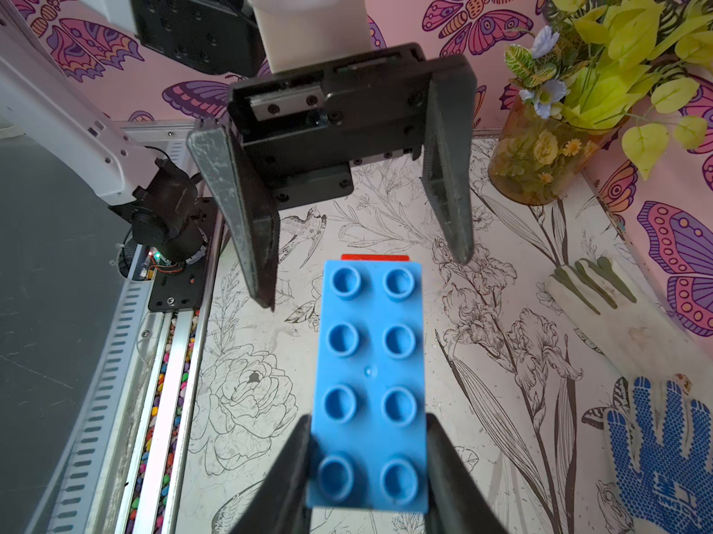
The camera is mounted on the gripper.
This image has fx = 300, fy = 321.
(1) check: width of the top blue brick < 2.9 inches?
Solution: yes
